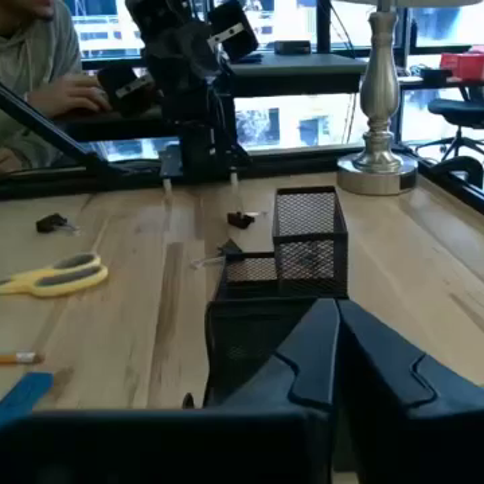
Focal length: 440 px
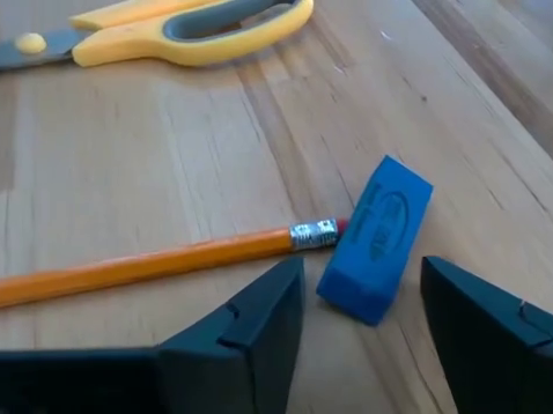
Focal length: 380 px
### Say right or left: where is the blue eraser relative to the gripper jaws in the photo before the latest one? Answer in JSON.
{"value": "left"}

